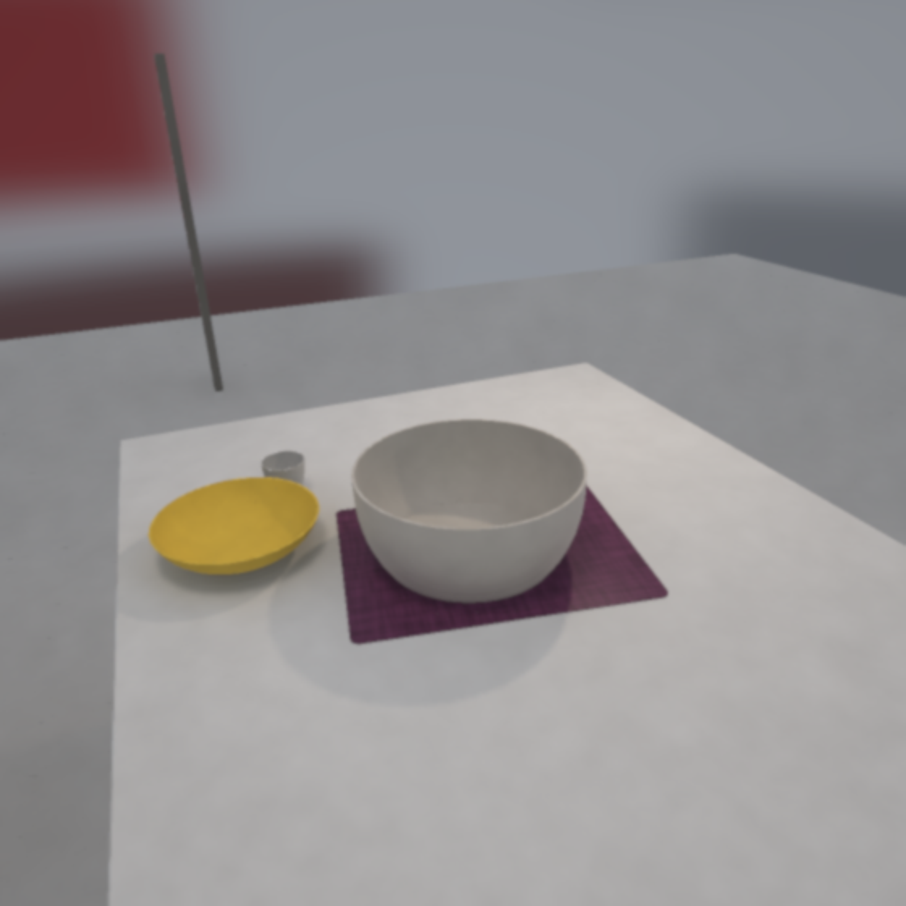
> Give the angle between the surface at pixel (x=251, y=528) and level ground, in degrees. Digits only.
3
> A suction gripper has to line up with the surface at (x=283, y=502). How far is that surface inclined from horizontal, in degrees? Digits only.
45
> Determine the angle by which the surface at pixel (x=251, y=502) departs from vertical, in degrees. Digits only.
49
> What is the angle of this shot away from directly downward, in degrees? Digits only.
63
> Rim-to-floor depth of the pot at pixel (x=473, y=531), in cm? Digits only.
11
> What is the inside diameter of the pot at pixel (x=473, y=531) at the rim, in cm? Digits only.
25
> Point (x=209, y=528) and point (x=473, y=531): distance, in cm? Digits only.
37
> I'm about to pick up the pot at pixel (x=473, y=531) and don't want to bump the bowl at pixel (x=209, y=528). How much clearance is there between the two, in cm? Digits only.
5
